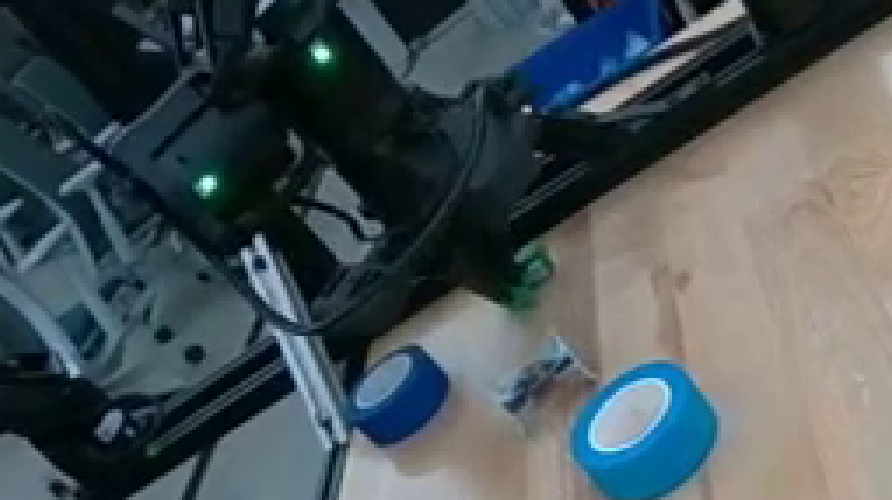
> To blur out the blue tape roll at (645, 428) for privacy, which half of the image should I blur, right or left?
right
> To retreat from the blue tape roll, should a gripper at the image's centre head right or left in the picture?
left
